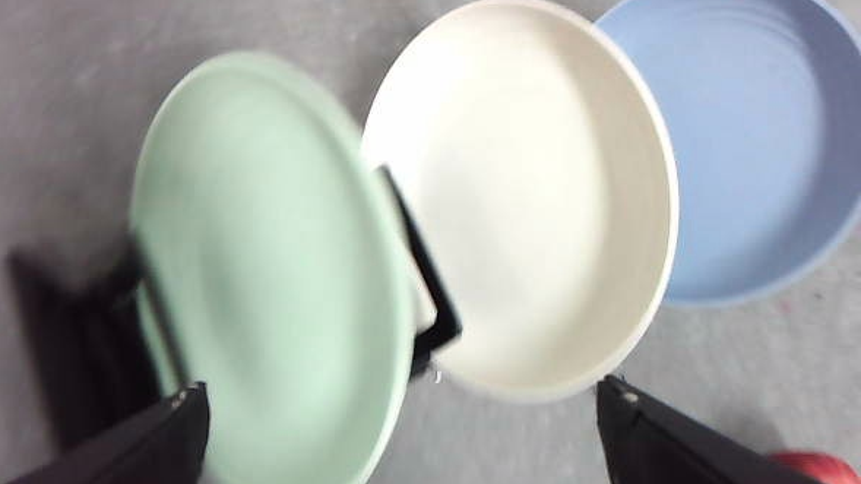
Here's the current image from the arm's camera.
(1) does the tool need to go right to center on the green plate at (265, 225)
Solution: Nope.
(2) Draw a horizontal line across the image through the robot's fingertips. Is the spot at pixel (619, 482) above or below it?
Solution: Below.
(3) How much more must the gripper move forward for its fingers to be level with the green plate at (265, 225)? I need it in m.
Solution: 0.184
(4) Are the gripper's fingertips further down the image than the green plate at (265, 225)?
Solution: Yep.
